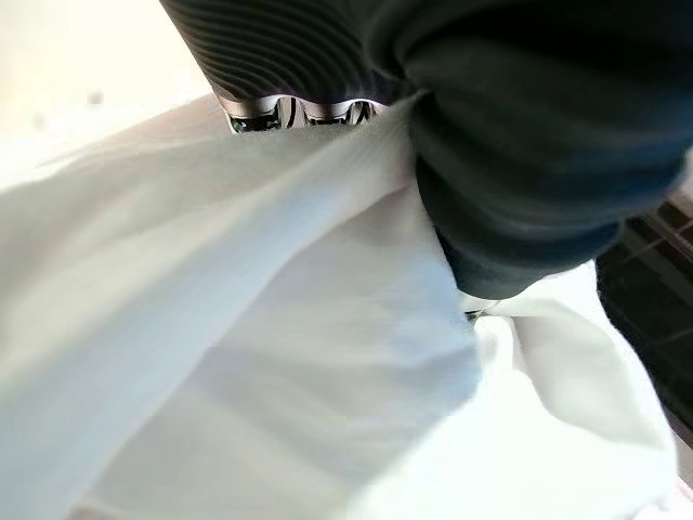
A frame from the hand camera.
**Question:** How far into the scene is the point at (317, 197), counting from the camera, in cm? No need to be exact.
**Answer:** Approximately 7 cm.

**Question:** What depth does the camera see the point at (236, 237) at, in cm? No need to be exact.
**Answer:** Looks like 7 cm.

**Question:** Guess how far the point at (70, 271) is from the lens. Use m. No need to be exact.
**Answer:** The point at (70, 271) sits about 0.07 m away.

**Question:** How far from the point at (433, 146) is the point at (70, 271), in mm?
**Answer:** Close to 79 mm.

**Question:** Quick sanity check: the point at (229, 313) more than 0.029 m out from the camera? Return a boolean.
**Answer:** true

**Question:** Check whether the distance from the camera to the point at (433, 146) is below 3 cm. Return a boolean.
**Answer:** false

